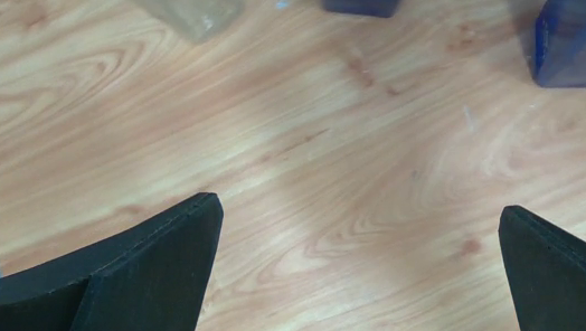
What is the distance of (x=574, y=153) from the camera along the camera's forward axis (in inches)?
14.52

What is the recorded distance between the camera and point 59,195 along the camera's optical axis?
1.331 feet

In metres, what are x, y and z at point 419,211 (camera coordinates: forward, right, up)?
(0.383, 0.103, -0.038)

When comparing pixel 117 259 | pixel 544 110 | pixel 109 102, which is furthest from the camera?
pixel 109 102

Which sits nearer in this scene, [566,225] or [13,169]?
[566,225]

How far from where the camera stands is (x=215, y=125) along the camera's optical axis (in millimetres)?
393

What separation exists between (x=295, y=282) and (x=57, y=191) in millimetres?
200

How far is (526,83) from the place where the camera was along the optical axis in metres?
0.37

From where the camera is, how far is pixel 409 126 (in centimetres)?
38.0

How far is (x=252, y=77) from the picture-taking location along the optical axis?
0.39 m

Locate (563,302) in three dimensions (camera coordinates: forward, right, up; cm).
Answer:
(9.4, 5.6, -2.9)

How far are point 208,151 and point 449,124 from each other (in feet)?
0.63

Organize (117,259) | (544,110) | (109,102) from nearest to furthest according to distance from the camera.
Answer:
(117,259) < (544,110) < (109,102)

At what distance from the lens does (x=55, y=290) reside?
8.0cm

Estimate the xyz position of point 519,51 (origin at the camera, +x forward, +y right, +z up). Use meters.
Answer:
(0.368, 0.184, 0.092)

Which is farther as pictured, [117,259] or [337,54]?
[337,54]

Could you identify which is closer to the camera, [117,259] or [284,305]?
[117,259]

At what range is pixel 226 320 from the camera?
40.1cm

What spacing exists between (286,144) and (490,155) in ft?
0.54

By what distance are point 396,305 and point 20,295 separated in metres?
0.35

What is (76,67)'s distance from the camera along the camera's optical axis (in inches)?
15.70

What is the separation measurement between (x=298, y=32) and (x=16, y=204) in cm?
25.8

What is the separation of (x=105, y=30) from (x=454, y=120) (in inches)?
11.19
